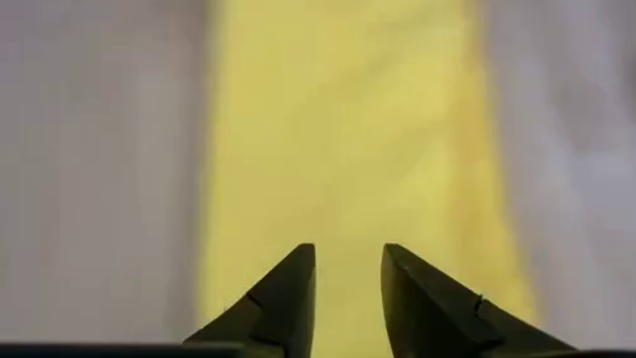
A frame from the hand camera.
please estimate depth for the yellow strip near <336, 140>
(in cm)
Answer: 21.9 cm
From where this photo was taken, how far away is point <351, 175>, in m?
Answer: 0.216 m
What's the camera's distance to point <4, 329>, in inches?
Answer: 6.8 in
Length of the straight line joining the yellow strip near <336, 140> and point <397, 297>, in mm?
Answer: 142 mm
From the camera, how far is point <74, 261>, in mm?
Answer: 184 mm
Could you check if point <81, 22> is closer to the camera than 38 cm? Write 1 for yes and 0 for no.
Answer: 1
